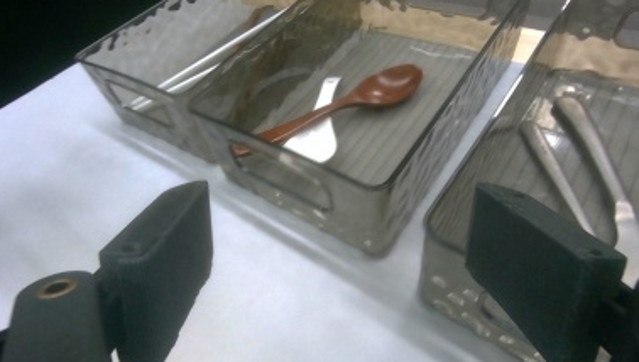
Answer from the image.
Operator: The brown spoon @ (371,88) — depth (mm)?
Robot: The brown spoon @ (371,88) has a depth from the camera of 317mm.
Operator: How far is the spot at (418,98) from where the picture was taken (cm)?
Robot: From the lens, the spot at (418,98) is about 33.3cm away.
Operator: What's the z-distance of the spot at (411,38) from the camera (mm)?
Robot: Measured from the camera, the spot at (411,38) is 396mm away.
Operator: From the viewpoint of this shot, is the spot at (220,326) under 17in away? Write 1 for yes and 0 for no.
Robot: 1
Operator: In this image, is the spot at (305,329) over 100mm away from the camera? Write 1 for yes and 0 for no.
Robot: 1
